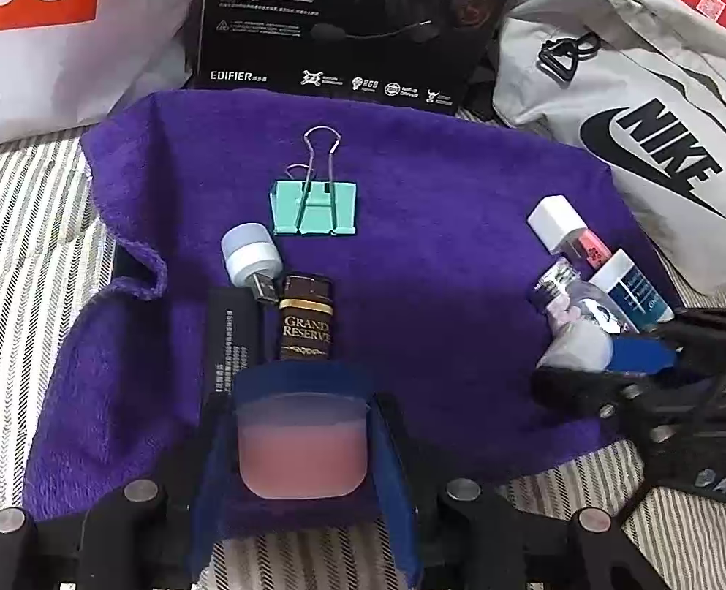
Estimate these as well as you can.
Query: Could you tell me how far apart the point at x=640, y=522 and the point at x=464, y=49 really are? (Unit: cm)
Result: 33.1
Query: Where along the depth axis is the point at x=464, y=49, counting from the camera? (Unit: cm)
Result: 29.6
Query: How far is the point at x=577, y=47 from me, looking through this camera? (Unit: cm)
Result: 28.8
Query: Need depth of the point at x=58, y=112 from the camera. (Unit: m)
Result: 0.194
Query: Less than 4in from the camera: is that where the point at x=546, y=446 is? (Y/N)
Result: N
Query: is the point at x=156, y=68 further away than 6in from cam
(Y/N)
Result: Y
